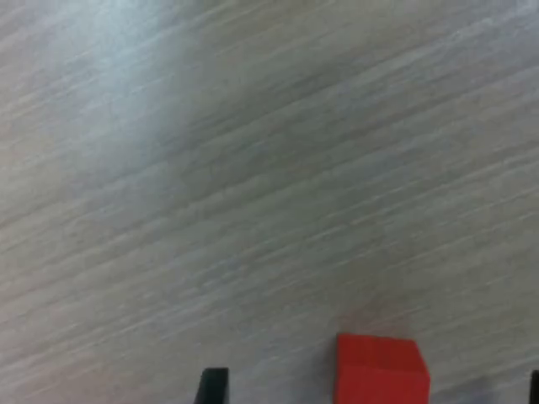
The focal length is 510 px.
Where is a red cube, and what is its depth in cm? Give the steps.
Pixel: (381, 370)
Edges: (337, 369), (427, 369)
Apparent span = 427 - 337 = 90 px
Physical span ≈ 2.6 cm
Depth = focal length × physical span / apparent span = 510 × 2.6 / 90 = 14.7 cm
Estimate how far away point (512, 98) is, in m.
0.157
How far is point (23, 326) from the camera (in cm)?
18.5
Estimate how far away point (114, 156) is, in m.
0.173
